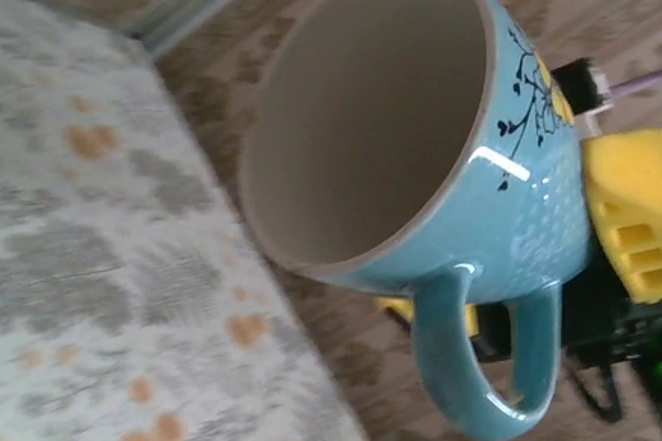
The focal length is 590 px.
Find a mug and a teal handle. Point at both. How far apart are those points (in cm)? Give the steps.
Mug: at (413, 168), depth ≈ 18.1 cm
Teal handle: at (452, 376), depth ≈ 12.9 cm
Offset in the image plane ≈ 5.6 cm
Depth offset = 18.1 - 12.9 = 5.2 cm
Total distance = √(offset in the image plane² + depth offset²) = √(5.6² + 5.2²) = 7.6 cm
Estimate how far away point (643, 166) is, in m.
0.17
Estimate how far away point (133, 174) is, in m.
0.60
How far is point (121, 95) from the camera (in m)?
0.66
